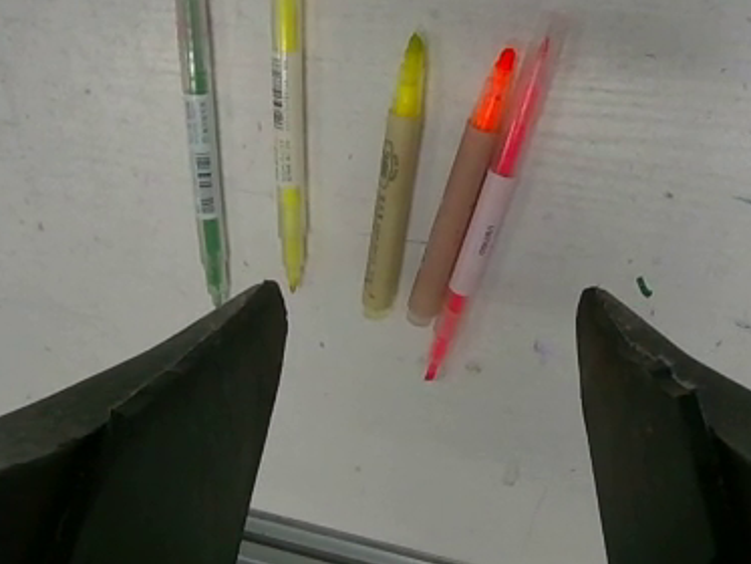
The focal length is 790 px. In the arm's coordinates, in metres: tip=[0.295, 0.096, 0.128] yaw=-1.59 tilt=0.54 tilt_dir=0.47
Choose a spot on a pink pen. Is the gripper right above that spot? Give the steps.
Pink pen: at (498, 184)
Spot straight below the gripper: (542, 129)
Offset right in the image ~ -0.013 m
Offset up in the image ~ -0.017 m
Image right, in the arm's axes = (cos(yaw), sin(yaw)) = (cos(-1.59), sin(-1.59)) = (-0.019, -1.000)
Image up, in the arm's axes = (-sin(yaw), cos(yaw)) = (1.000, -0.019)
Move = offset right * image right + offset up * image up = -0.013 * (-0.019, -1.000) + (-0.017) * (1.000, -0.019) = (-0.017, 0.013) m
Goal = tip + move = (0.295, 0.096) + (-0.017, 0.013) = (0.278, 0.109) m
Distance to move = sqrt((-0.017)**2 + 0.013**2) = 0.021 m
Lined up (within 0.02 m)? 0.021 >= 0.02, so no
